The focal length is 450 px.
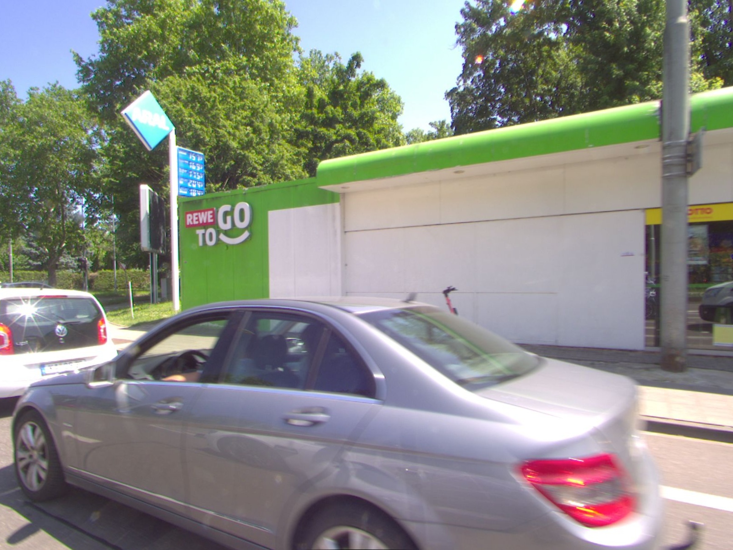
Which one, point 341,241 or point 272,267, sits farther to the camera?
point 272,267

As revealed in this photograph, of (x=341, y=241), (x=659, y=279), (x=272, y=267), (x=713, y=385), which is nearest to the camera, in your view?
(x=713, y=385)

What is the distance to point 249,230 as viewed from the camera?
12.3 meters

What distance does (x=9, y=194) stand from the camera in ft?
130

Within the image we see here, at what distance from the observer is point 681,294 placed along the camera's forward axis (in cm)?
662

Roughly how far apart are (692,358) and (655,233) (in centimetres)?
207

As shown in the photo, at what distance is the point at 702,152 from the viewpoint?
19.7ft

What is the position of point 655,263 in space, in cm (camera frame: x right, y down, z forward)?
(497, -19, 786)

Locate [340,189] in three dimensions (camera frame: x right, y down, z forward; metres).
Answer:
(-0.62, -1.90, 10.37)

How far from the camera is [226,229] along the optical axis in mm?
12719

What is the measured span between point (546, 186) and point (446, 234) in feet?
7.07

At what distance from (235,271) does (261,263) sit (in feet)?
3.34

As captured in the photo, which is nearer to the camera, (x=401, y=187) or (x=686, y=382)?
(x=686, y=382)

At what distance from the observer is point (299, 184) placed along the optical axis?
11.4m

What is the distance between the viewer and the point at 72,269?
5904 centimetres

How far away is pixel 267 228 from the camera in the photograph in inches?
471

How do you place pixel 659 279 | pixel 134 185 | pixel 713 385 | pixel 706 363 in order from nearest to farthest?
pixel 713 385
pixel 706 363
pixel 659 279
pixel 134 185

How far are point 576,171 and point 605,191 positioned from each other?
0.62 metres

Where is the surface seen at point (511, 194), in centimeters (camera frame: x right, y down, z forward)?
(286, -154, 902)

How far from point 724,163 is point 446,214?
4.67 meters

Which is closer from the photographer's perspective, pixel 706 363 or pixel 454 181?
pixel 706 363

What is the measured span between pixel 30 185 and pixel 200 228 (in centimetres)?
3348

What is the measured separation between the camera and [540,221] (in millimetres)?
8773
